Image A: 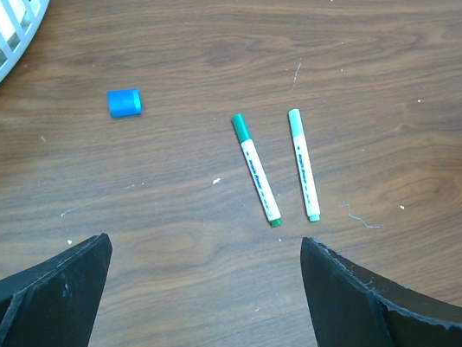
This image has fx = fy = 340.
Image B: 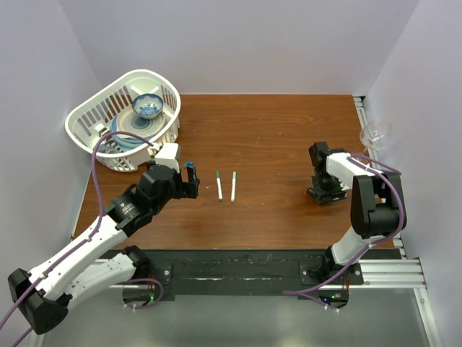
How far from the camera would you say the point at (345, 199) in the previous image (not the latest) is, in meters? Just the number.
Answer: 0.369
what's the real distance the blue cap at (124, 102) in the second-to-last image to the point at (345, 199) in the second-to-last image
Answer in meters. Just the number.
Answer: 0.252
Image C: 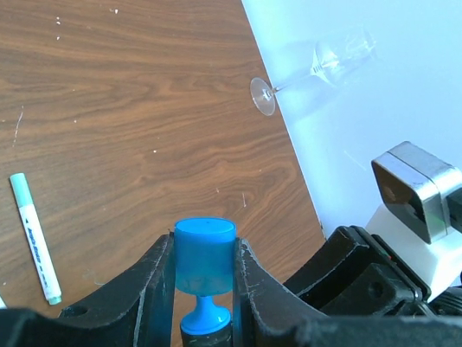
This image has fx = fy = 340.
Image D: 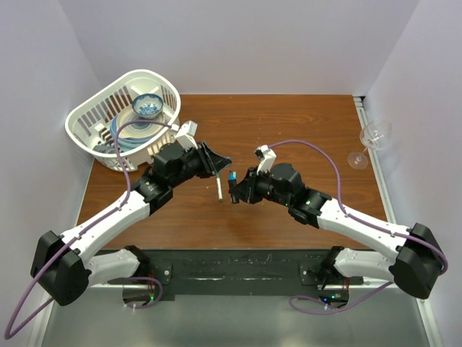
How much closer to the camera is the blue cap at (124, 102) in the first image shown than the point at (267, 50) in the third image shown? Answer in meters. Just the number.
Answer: 0.459
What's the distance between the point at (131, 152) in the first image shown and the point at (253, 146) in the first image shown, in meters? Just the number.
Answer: 0.124
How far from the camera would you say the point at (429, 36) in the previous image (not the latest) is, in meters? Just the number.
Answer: 0.605
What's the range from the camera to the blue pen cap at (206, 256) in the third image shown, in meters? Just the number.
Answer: 0.135
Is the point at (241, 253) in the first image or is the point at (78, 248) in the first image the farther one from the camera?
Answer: point at (241, 253) in the first image
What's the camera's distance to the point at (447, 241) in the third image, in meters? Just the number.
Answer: 0.170
